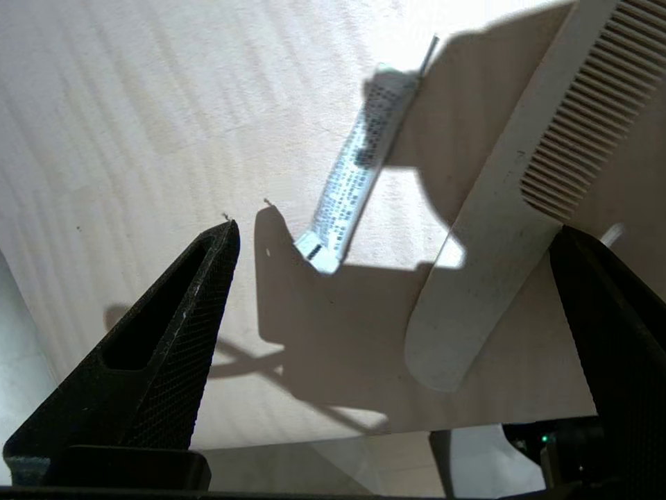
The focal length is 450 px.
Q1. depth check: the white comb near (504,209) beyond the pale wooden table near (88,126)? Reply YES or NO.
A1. NO

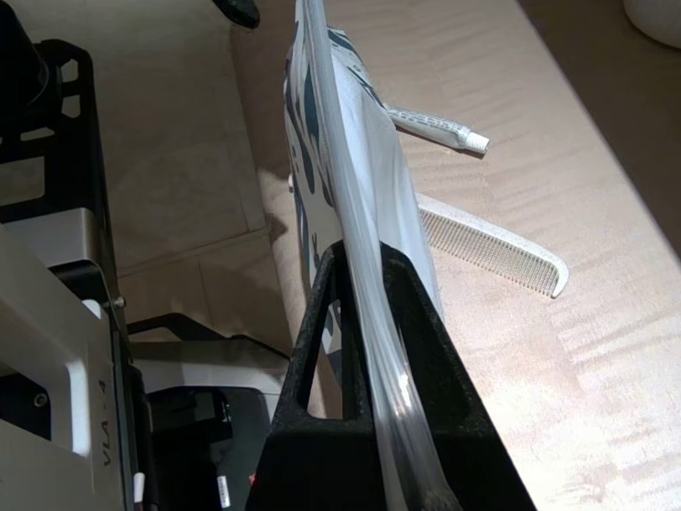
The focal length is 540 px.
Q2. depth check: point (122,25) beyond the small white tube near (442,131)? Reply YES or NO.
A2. YES

